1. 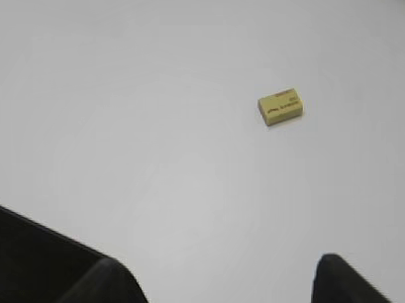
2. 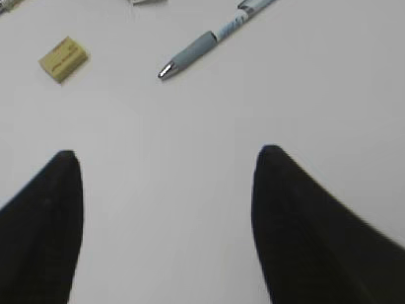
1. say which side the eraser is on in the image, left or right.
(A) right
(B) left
(B)
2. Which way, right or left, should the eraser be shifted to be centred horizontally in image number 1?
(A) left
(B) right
(A)
